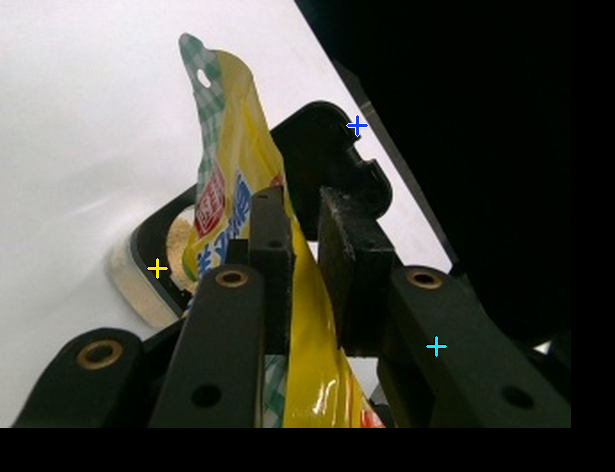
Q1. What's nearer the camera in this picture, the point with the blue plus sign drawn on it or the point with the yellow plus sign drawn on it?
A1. point with the yellow plus sign drawn on it

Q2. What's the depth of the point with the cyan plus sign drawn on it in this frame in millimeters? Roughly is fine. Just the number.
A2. 59

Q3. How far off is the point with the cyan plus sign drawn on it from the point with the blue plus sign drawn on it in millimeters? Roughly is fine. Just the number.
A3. 431

